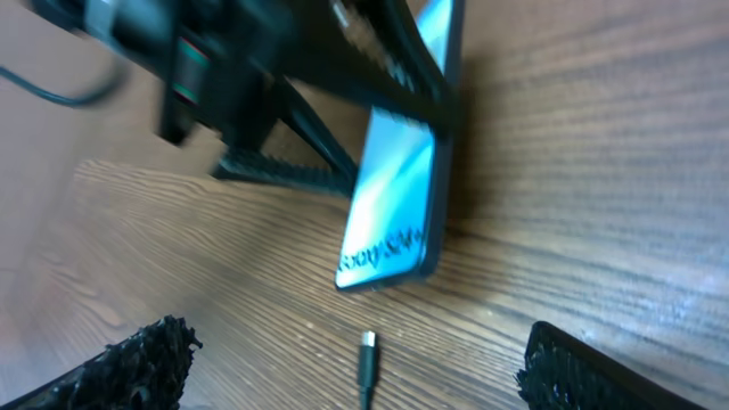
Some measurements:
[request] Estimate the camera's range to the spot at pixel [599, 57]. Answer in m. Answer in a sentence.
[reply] The depth is 0.188 meters.
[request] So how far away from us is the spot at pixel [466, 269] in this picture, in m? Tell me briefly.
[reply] Approximately 0.188 meters.
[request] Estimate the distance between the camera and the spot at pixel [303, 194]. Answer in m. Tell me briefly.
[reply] About 0.282 meters.
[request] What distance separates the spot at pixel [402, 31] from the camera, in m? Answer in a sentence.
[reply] The spot at pixel [402, 31] sits about 0.137 meters away.
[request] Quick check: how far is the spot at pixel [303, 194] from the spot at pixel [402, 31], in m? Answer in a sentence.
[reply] It's about 0.167 meters.
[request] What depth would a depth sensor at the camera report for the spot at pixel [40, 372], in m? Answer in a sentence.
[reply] It's roughly 0.452 meters from the lens.
